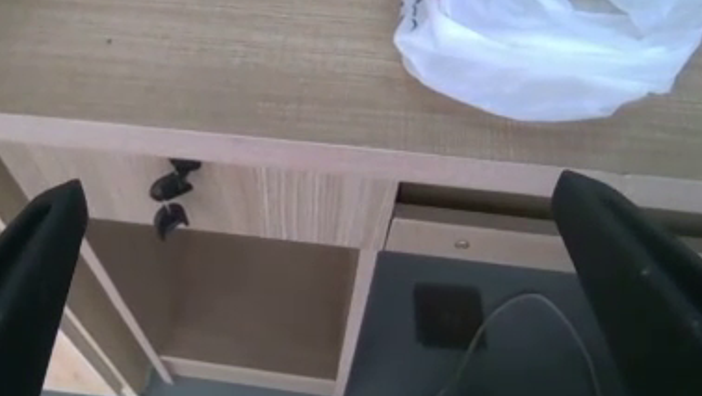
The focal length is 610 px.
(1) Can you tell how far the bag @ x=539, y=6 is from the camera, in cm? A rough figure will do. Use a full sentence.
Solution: The camera sees the bag @ x=539, y=6 at a depth of 30 centimetres.
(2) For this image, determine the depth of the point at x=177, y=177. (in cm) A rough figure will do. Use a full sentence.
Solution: The point at x=177, y=177 is at a depth of 39 centimetres.
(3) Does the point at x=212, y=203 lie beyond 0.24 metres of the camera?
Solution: Yes.
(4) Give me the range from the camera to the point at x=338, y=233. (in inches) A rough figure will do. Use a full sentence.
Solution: In camera coordinates, the point at x=338, y=233 has a depth of 18 inches.
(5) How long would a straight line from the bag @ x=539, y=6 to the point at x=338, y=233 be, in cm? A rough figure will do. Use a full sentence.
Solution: The straight-line distance between the bag @ x=539, y=6 and the point at x=338, y=233 is 22 centimetres.
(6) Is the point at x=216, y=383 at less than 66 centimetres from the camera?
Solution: No.
